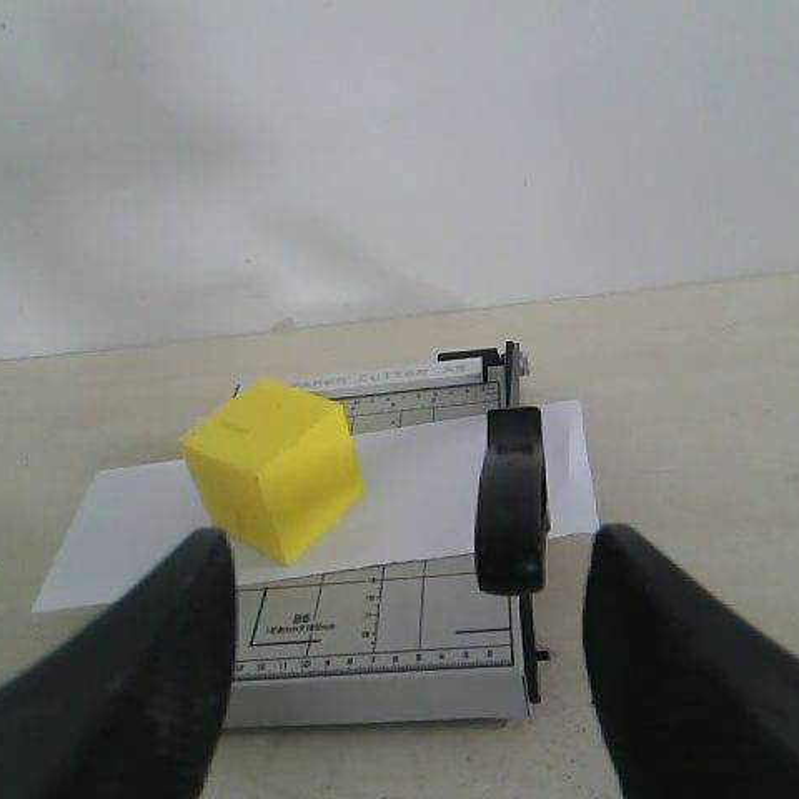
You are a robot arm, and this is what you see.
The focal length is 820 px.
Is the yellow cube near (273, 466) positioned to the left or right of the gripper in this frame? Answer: Left
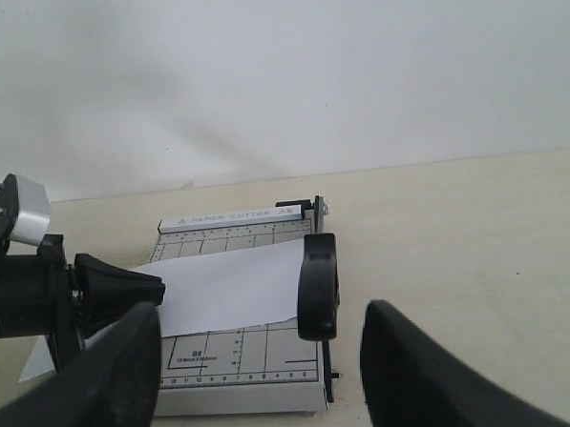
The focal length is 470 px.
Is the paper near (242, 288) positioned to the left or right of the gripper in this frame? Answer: Left
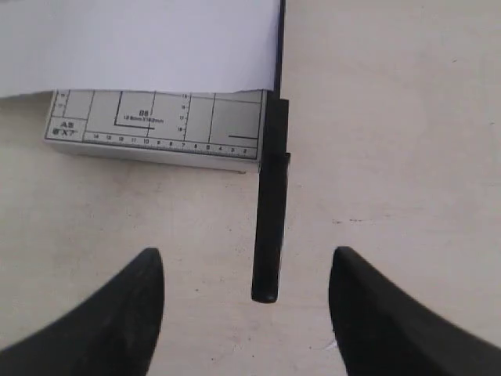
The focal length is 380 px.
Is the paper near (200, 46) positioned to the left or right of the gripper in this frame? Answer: Left
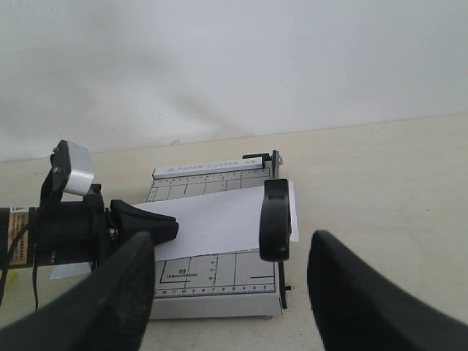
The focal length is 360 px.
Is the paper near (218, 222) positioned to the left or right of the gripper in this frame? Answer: Left
